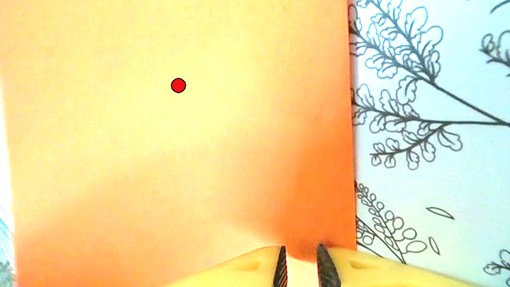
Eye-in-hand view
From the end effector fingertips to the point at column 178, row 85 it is 2.2 in.
